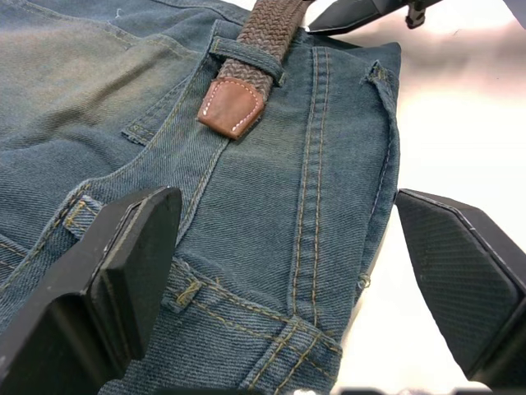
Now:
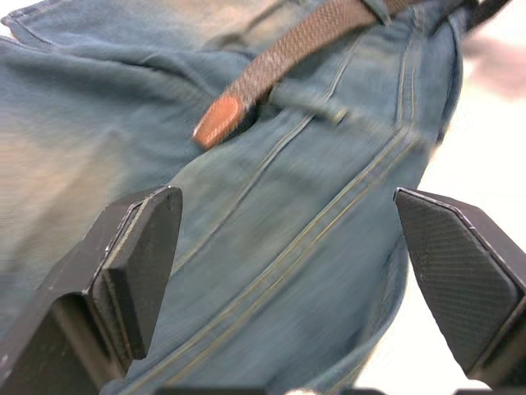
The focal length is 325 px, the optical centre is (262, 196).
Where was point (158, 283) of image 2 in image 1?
on the gripper
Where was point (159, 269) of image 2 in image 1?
on the gripper
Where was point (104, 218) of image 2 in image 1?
on the gripper
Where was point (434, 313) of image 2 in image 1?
on the gripper
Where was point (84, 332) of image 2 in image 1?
on the gripper
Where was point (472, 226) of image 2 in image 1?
on the gripper
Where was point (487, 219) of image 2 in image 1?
on the gripper
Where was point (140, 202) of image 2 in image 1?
on the gripper
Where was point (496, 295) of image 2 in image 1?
on the gripper
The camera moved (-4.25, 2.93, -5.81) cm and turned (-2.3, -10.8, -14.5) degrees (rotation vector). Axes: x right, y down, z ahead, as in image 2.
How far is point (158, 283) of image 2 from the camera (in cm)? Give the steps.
Match in image 1: it moves with the camera, so can't triangulate
Estimated depth ≈ 8.1 cm
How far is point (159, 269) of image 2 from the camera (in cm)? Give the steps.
Match in image 1: it moves with the camera, so can't triangulate
Estimated depth ≈ 8.2 cm
